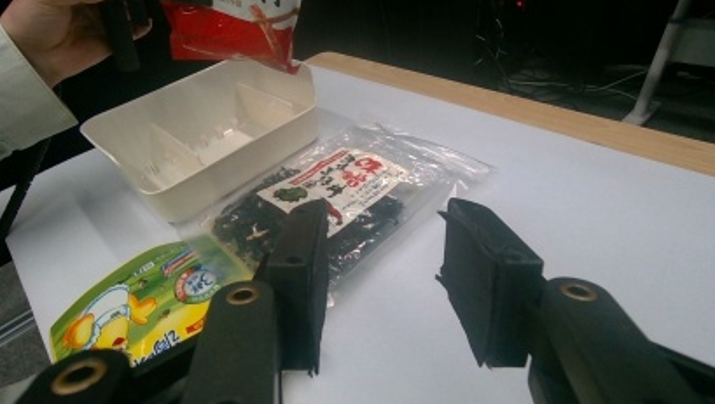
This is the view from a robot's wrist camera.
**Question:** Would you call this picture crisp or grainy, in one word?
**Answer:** Grainy

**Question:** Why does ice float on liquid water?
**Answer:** Ice is less dense than liquid water, so it floats.

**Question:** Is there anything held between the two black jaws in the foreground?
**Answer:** No, nothing

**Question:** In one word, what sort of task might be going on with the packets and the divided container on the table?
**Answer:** Sorting

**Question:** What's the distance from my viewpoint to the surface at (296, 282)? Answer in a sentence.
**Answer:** The surface at (296, 282) sits about 2.8 in away.

